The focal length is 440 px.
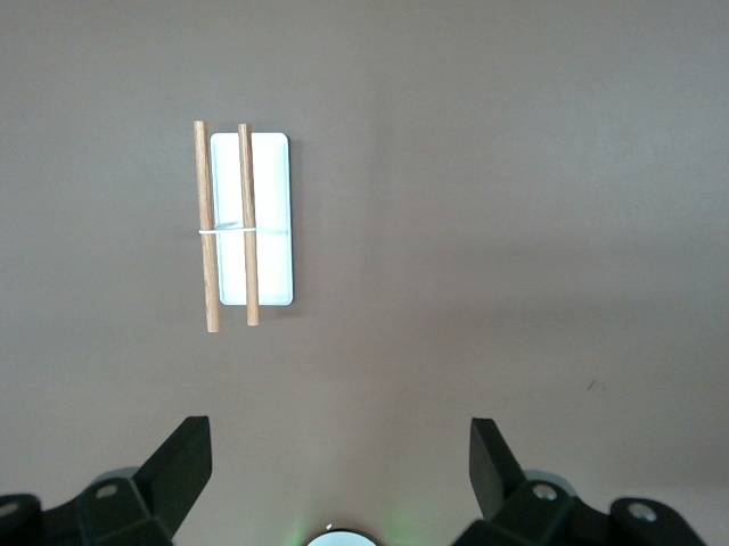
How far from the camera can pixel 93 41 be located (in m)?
0.589

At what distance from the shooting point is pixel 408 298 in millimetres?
643

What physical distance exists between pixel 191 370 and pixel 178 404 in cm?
6.2

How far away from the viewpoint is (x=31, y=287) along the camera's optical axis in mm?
652

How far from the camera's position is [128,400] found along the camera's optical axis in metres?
0.681

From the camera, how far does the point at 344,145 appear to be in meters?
0.606

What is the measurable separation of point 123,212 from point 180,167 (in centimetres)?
10.7

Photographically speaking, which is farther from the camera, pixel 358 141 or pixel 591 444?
pixel 591 444

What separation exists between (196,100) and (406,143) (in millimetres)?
293

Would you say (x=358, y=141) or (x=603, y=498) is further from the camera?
(x=603, y=498)

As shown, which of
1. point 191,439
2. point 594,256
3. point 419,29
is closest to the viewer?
point 191,439

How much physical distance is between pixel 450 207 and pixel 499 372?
0.844ft

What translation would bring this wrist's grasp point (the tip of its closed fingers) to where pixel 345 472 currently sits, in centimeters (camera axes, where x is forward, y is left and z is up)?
(53.0, 2.5, -24.6)

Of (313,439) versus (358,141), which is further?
(313,439)

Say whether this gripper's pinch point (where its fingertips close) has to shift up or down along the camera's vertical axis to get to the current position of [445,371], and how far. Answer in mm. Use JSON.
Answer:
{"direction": "down", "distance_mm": 78}

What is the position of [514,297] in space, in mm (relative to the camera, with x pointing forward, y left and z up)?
(639, -212, -28)

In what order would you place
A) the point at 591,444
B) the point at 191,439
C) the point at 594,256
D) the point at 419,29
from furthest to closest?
the point at 591,444, the point at 594,256, the point at 419,29, the point at 191,439

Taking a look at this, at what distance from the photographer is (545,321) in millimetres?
644

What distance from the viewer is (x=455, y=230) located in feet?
2.047

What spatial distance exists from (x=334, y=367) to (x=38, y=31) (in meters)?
0.614

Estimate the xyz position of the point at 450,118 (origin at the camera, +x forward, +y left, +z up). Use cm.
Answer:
(59.7, -11.2, 21.6)

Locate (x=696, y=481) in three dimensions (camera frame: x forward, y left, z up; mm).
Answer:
(685, -513, -319)

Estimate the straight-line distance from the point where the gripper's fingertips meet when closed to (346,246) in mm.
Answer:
479

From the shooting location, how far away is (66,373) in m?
0.676

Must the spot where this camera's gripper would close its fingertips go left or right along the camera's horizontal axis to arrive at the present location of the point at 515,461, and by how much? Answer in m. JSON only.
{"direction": "right", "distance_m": 0.051}

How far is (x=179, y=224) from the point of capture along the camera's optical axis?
0.631m

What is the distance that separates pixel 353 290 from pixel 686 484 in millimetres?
604
